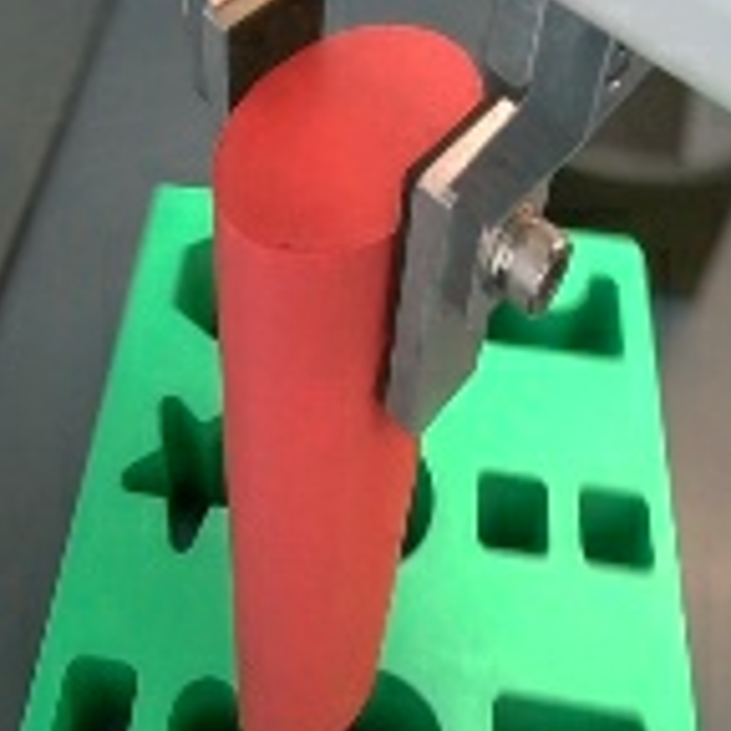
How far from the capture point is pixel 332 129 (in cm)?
13.1

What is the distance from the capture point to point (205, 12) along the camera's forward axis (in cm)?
13.4

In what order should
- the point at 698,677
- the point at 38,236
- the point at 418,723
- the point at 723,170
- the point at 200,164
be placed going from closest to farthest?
the point at 418,723 < the point at 698,677 < the point at 723,170 < the point at 38,236 < the point at 200,164

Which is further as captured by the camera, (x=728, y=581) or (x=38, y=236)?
(x=38, y=236)

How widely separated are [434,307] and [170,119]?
0.405 meters

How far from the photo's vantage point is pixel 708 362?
42.3 cm

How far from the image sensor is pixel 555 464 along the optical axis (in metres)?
0.327

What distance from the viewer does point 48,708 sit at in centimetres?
26.4

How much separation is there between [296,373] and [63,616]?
193 mm

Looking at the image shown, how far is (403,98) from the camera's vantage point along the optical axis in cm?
13.6

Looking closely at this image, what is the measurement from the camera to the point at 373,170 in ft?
0.415

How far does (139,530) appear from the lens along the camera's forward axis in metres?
0.300

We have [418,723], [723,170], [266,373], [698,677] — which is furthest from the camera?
[723,170]

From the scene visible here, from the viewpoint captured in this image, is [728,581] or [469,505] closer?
[469,505]

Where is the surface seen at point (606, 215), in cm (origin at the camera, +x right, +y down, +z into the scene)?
(11.9, -5.5, 41.5)

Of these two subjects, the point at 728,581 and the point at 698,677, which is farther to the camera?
the point at 728,581

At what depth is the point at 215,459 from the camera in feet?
1.117

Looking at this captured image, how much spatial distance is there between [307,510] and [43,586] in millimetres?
235

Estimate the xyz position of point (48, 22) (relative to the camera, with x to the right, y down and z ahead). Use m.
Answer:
(-0.198, -0.161, 0.493)

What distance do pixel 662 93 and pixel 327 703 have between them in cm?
37.7

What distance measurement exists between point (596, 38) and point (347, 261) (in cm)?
3.9

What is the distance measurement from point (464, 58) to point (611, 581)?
205 mm

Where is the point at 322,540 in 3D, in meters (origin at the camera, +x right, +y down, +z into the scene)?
(-0.009, 0.026, 0.157)
